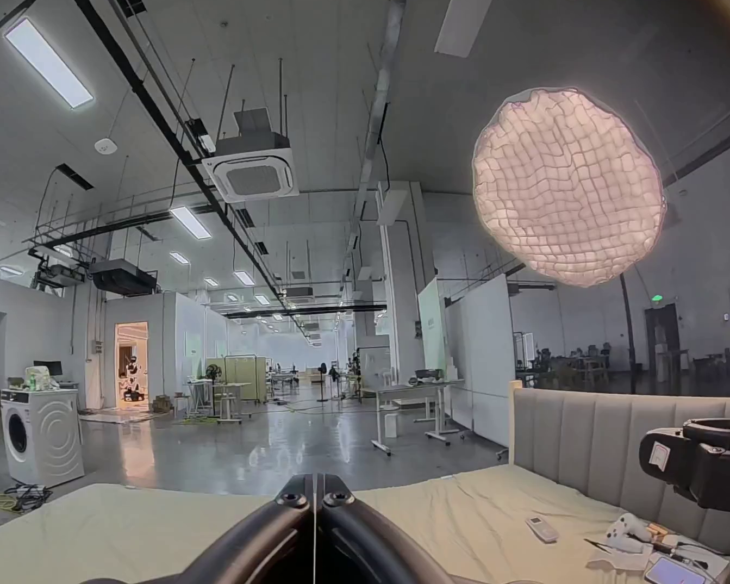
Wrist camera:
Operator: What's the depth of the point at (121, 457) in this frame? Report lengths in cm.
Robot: Around 249 cm.
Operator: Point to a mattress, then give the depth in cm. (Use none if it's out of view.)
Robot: (129, 533), 54 cm
